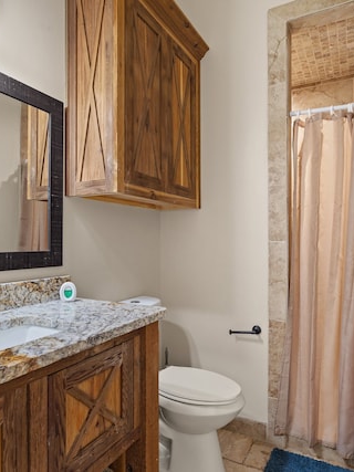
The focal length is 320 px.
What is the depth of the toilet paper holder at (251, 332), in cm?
197.3
